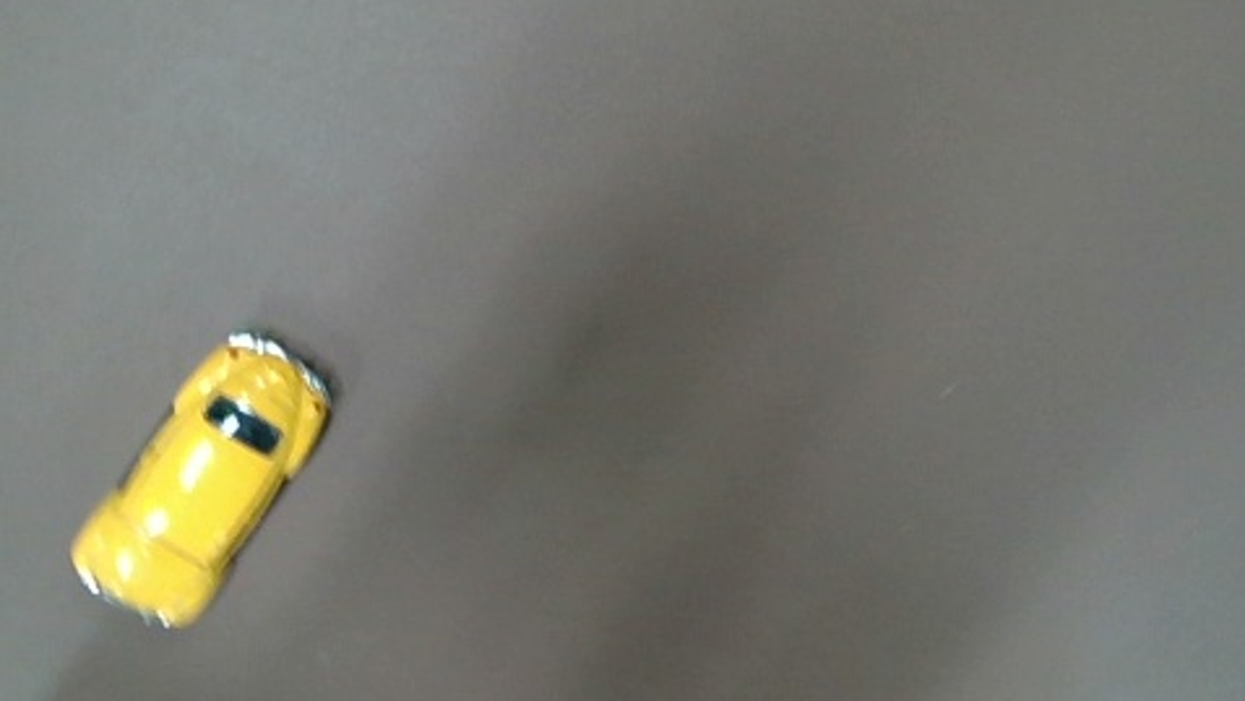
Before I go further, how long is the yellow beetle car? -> 10.4 cm
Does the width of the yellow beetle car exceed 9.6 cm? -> No
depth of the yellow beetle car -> 34.2 cm
